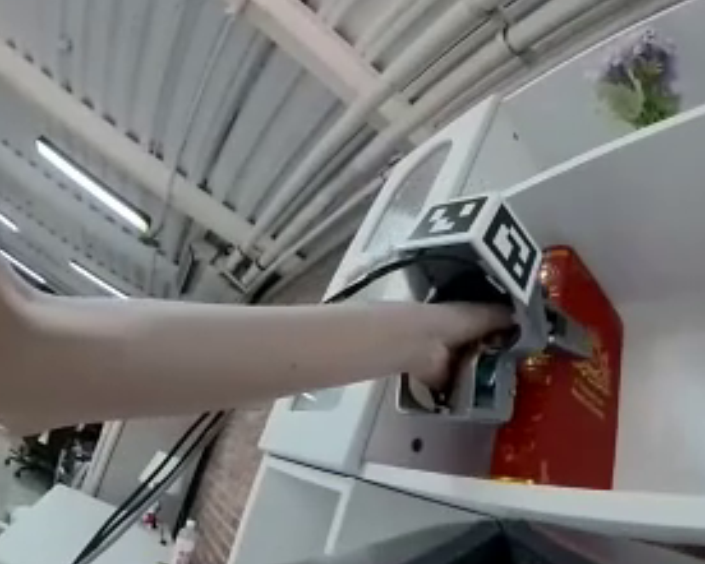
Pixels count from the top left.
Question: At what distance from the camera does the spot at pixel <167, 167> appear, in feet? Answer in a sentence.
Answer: In this image, the depth of the spot at pixel <167, 167> is roughly 11.0 ft.

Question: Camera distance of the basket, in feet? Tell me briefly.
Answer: I can't spot any basket.

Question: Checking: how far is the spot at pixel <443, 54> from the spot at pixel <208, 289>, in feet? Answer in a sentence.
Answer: The distance of the spot at pixel <443, 54> from the spot at pixel <208, 289> is about 11.8 ft.

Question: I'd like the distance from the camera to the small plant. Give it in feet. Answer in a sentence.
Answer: The z-distance from the camera to the small plant is 1.2 ft.

